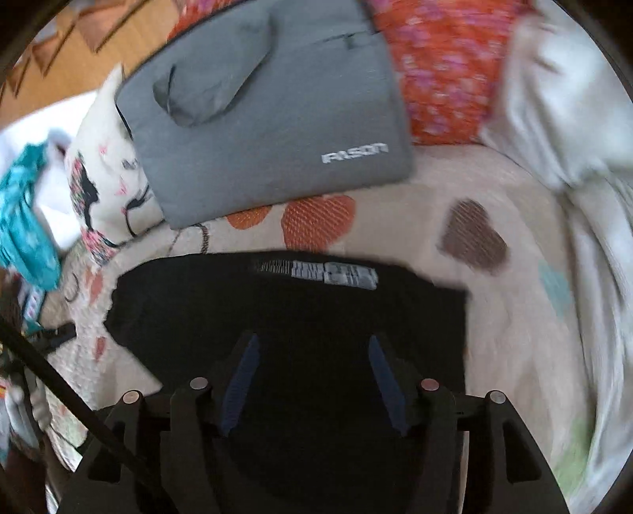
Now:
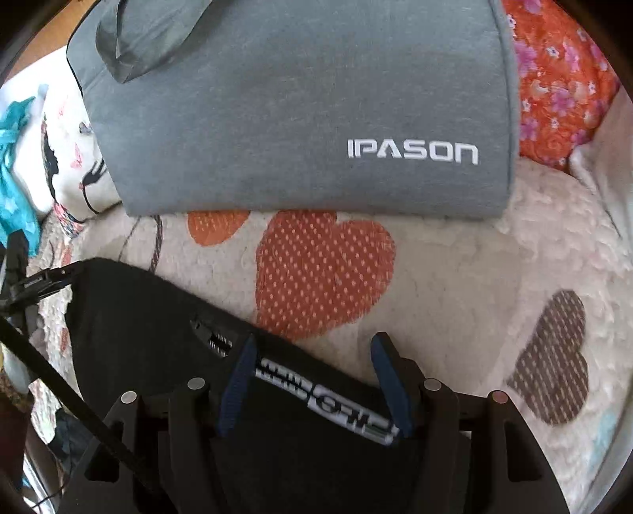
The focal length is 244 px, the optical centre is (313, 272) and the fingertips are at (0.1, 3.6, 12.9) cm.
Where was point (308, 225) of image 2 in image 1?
[308, 204]
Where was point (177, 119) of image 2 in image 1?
[219, 154]
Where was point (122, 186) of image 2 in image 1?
[170, 205]
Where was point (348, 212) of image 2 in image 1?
[328, 193]
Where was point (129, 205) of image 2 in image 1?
[177, 218]
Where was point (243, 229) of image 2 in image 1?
[269, 214]
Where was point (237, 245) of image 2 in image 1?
[267, 223]
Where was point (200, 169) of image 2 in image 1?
[237, 183]
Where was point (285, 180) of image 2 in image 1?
[291, 181]
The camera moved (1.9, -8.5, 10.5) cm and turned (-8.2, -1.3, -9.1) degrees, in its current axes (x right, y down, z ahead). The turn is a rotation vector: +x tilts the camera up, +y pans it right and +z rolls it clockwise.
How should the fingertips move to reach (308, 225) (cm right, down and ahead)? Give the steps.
Same point in image 1: (308, 204)
Lens distortion: small
Corrected for the turn = (308, 204) rotated by (8.2, 1.3, 9.1) degrees = (328, 165)
Parallax in y = 165 − 225 = -60 px
Pixels from centre = 165 − 272 = -107 px
Depth = (focal length × move down − pixels from centre × move ahead) ÷ parallax = (244 × (-8.5) − (-107) × 10.5) ÷ (-60) = (-2074 − (-1123.5)) ÷ (-60) = -950.5 ÷ (-60) = 15.8 cm
Right of the camera = (x − centre x) × depth ÷ focal length = (308 − 313) × 15.8 ÷ 244 = -0.3 cm
Down from the camera = (y − centre y) × depth ÷ focal length = (225 − 272) × 15.8 ÷ 244 = -3.0 cm
Offset = (right, down, depth) − fingertips = (-0.3, -3.0, 15.8) − (0.1, 3.6, 12.9) = (-0.4, -6.6, 2.9) cm
Is that point where the fingertips would close? no
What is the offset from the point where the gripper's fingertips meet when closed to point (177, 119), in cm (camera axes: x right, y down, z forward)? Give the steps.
Same point in image 1: (219, 154)
Lens distortion: too large to triangulate
Depth ≈ 13.6 cm
Right of the camera ≈ -10.2 cm
Down from the camera ≈ -11.5 cm
Offset = (right, down, depth) − fingertips = (-10.2, -11.5, 13.6) − (0.1, 3.6, 12.9) = (-10.3, -15.1, 0.7) cm
Is that point where the fingertips would close? no
